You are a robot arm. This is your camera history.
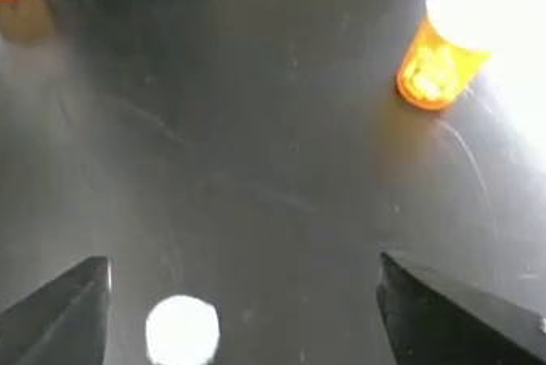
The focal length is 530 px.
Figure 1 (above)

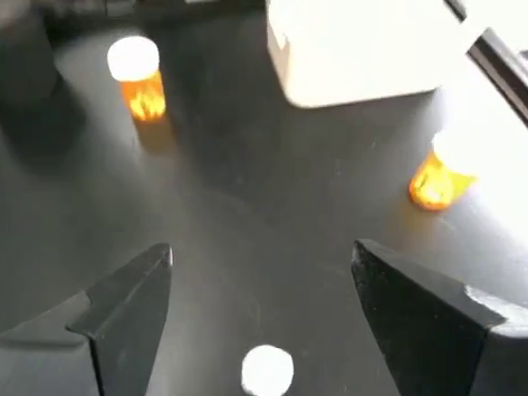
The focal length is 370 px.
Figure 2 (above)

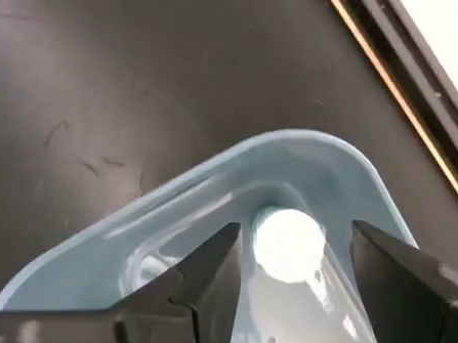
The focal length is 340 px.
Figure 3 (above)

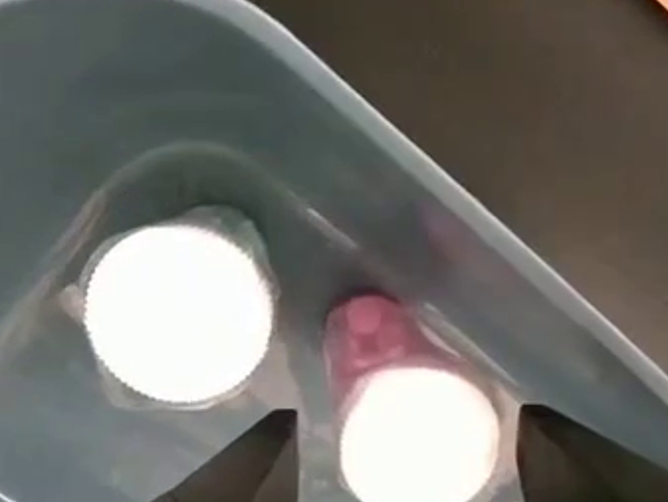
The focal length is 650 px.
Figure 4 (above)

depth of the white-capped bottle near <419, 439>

0.11 m

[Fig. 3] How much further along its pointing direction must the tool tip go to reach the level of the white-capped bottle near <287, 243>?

0.02 m

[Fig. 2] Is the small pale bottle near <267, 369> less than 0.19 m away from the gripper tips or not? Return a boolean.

True

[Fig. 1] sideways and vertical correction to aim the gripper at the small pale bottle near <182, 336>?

Left 0.02 m; down 0.06 m

